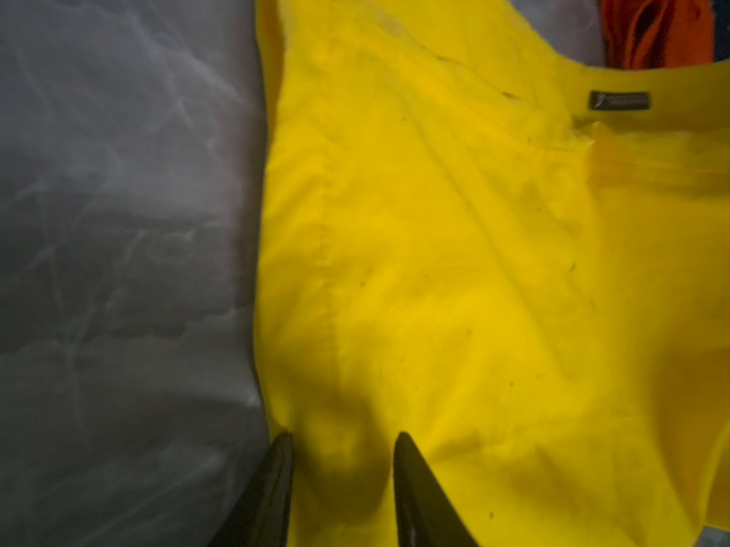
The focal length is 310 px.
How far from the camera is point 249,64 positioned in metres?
0.10

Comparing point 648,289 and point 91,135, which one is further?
point 648,289

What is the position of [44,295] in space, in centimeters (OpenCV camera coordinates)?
(-7.5, 0.5, 6.6)

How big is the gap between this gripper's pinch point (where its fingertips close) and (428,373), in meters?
0.04

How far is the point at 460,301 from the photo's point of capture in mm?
124

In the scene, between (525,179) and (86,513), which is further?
(525,179)

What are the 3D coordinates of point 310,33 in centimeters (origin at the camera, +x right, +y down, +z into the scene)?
(-1.8, -7.4, 10.0)

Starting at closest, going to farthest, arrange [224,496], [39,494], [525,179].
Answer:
[39,494], [224,496], [525,179]

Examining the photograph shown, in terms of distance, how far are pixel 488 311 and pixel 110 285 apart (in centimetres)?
13.1

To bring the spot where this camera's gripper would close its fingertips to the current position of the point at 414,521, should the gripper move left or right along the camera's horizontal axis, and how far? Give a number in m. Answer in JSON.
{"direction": "right", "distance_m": 0.018}

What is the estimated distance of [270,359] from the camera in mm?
91

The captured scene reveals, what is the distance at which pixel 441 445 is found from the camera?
0.12 m

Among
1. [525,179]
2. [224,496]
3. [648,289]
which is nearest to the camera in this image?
[224,496]

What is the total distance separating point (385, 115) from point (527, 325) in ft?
0.35

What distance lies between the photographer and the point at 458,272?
0.13 meters

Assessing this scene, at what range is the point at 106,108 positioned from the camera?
7.5cm

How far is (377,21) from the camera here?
4.45 inches

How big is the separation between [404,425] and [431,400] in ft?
0.05

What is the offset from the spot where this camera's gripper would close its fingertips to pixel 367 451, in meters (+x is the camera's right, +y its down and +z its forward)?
(0.008, 0.000, 0.002)

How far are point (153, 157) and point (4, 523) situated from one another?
3.35 inches

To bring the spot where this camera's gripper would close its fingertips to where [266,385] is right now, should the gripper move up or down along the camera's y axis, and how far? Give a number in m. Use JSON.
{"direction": "up", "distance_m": 0.020}

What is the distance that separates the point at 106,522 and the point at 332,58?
5.48 inches

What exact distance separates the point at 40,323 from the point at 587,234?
243 mm

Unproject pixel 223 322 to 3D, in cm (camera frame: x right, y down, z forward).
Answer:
(-4.2, 1.4, 8.8)

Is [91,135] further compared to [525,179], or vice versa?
[525,179]

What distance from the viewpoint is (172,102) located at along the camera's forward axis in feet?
0.28

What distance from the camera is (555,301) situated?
6.43 inches
